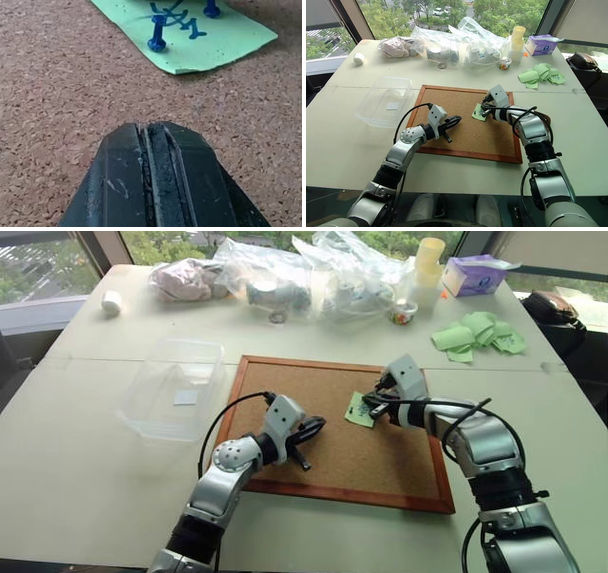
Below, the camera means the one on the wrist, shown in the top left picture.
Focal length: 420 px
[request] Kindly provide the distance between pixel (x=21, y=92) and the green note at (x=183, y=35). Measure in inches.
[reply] 2.8in.
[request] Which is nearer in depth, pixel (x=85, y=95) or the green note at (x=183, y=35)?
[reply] Pixel (x=85, y=95).
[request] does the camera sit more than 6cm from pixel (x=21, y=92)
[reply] Yes.
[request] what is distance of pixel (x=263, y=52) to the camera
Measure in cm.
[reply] 16.8cm.
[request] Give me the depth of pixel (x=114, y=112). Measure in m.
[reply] 0.131m.
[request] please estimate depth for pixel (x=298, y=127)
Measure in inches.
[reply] 5.4in.
